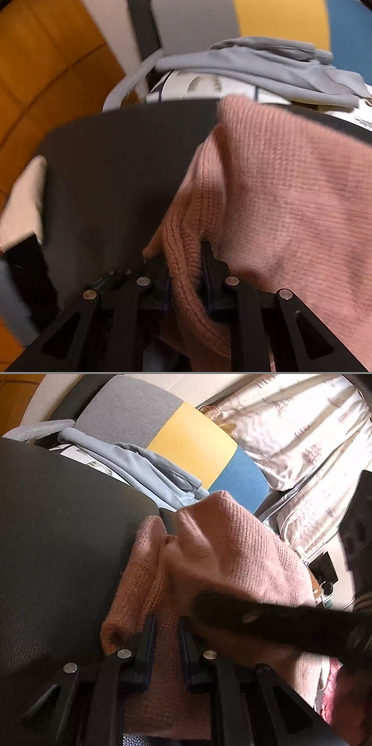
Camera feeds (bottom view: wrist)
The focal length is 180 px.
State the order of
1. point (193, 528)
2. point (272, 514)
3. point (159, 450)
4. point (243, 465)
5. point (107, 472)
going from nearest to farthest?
point (193, 528) < point (107, 472) < point (159, 450) < point (243, 465) < point (272, 514)

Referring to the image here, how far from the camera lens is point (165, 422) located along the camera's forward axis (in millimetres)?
625

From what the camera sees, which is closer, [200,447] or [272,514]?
[200,447]

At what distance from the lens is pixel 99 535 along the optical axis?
17.2cm

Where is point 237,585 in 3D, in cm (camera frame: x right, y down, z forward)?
(3.3, 1.6, 11.0)

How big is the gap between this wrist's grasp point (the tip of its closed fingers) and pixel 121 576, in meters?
0.064

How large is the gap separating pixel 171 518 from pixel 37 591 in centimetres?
27.6

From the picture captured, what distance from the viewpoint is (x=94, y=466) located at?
446 mm

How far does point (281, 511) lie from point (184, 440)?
962mm

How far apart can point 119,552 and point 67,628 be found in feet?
0.330

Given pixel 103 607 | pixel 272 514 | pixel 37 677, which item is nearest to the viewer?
pixel 37 677

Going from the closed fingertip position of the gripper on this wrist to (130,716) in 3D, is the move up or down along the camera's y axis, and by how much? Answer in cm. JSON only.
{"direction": "down", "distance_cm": 4.4}

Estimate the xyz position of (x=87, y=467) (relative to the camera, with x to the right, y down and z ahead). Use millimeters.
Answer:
(-176, -177, 257)

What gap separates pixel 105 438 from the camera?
0.584 meters

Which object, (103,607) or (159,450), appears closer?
(103,607)

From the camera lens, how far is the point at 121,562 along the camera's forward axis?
0.171 metres

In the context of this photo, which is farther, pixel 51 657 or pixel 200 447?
pixel 200 447

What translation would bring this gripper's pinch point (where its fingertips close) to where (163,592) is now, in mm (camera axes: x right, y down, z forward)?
(-3, -20, 5)

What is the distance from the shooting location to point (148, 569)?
14.4 cm

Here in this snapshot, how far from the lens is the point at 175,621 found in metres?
0.119

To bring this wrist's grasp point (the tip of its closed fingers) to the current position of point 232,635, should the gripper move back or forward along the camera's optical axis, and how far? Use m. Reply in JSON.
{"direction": "back", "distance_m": 0.029}

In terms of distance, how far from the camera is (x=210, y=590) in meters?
0.110

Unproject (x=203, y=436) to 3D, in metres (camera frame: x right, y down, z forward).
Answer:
(0.107, -0.612, 0.711)

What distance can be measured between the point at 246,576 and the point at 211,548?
39mm

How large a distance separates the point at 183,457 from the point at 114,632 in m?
0.837

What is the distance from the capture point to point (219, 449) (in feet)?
2.522

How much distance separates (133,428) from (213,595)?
2.704ft
